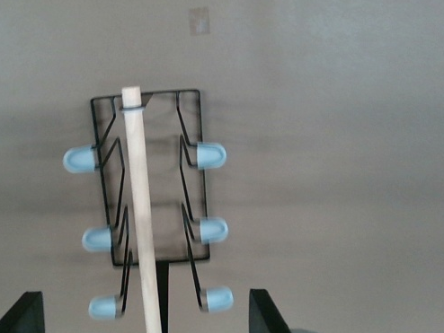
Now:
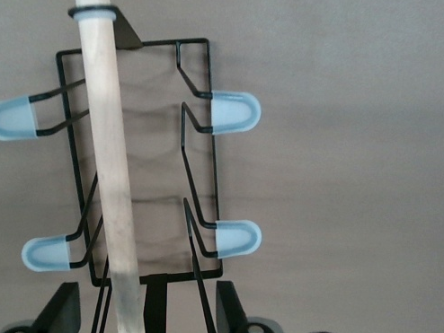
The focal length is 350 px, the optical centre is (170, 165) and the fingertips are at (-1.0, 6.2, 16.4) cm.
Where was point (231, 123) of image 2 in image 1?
[209, 162]
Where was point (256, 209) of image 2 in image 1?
[233, 209]
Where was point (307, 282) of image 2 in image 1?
[270, 263]
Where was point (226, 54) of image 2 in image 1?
[212, 99]
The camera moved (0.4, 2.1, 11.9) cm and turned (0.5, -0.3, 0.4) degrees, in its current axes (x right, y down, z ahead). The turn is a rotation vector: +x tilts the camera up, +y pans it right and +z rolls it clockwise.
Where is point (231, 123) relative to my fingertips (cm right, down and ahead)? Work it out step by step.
Match in image 1: (209, 162)
Lens distortion: small
With the camera's turn undone = (209, 162) rotated by (-0.5, 0.3, -0.4) degrees = (211, 165)
Shift in y = 165 - 123 = 42 px
Pixels from centre = 165 - 165 = 0 px
Depth = (focal length * move down - pixels from centre * move ahead) / shift = (350 * 2.1 - 0 * 11.9) / 42 = (735 - 0) / 42 = 735 / 42 = 17.5 cm
Right of the camera = (x - centre x) * depth / focal length = (231 - 170) * 17.5 / 350 = 3.0 cm
Down from the camera = (y - centre y) * depth / focal length = (123 - 165) * 17.5 / 350 = -2.1 cm
From the fingertips = (right, down, depth) - fingertips = (3.0, -2.1, 17.5) - (-1.0, 6.2, 16.4) = (4.0, -8.3, 1.1) cm
Between the fingers? no
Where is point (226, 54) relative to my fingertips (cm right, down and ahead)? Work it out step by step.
Match in image 1: (212, 99)
Lens distortion: small
With the camera's turn undone = (212, 99) rotated by (-0.5, 0.3, -0.4) degrees = (213, 102)
Shift in y = 102 - 54 = 48 px
Pixels from centre = 102 - 165 = -63 px
Depth = (focal length * move down - pixels from centre * move ahead) / shift = (350 * 2.1 - (-63) * 11.9) / 48 = (735 - (-749.7)) / 48 = 1484.7 / 48 = 30.9 cm
Right of the camera ≈ 5.0 cm
Down from the camera ≈ -9.9 cm
From the fingertips = (right, down, depth) - fingertips = (5.0, -9.9, 30.9) - (-1.0, 6.2, 16.4) = (6.0, -16.1, 14.5) cm
Between the fingers? no
